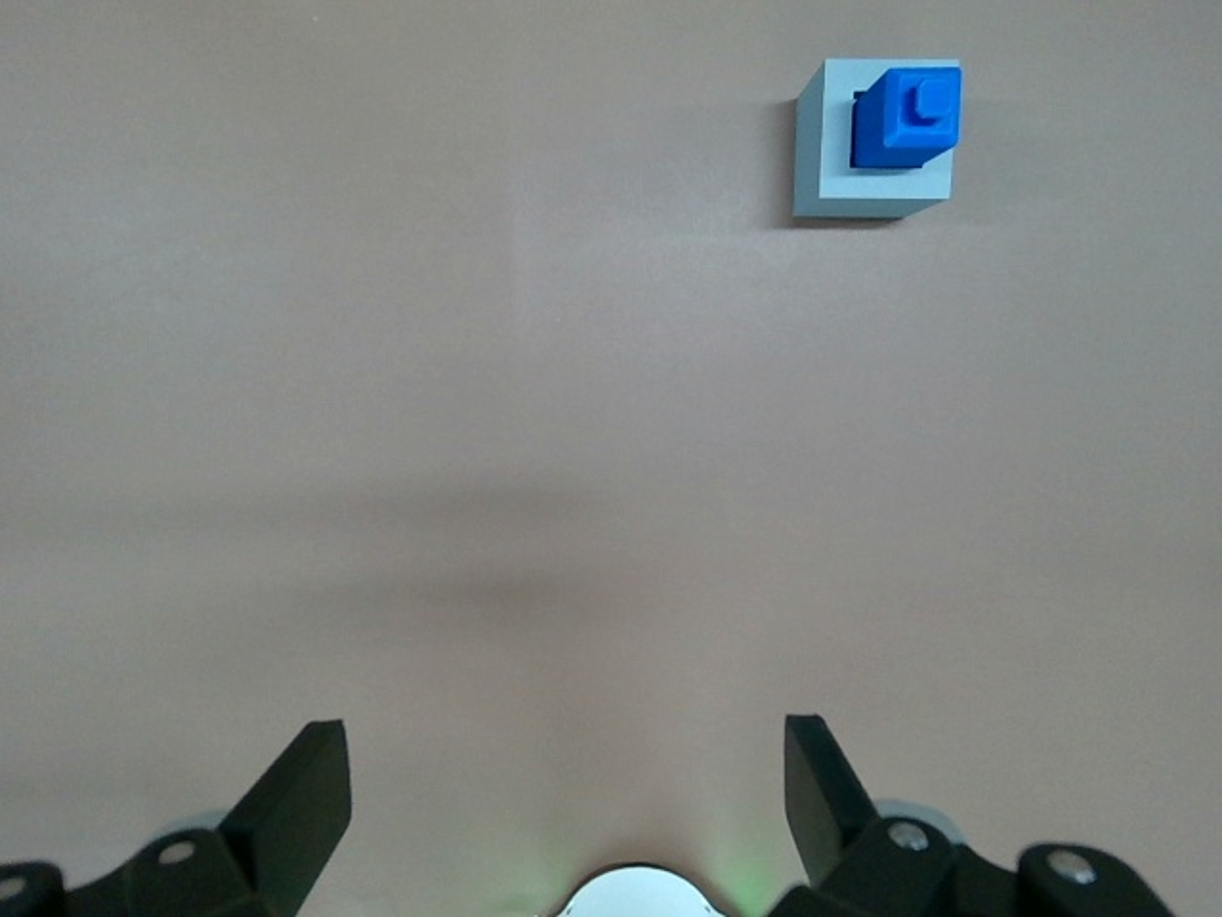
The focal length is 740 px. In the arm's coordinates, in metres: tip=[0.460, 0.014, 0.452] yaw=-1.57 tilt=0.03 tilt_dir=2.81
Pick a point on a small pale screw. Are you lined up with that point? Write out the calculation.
Small pale screw: at (174, 853)
Going straight down, the gripper lands at: (616, 436)
Error right in the image ~ -0.047 m
Error up in the image ~ 0.013 m (measured in the arm's xy plane; from this camera angle, the point appears below the landing spot)
Image right, in the arm's axes = (cos(yaw), sin(yaw)) = (cos(-1.57), sin(-1.57)) = (0.001, -1.000)
Image up, in the arm's axes = (-sin(yaw), cos(yaw)) = (1.000, 0.001)
Move = error right * image right + error up * image up = -0.047 * (0.001, -1.000) + 0.013 * (1.000, 0.001) = (0.013, 0.047) m
Goal = tip + move = (0.460, 0.014) + (0.013, 0.047) = (0.473, 0.061) m
Distance to move = sqrt(0.013**2 + 0.047**2) = 0.049 m
Lined up (within 0.02 m)? 0.049 >= 0.02, so no
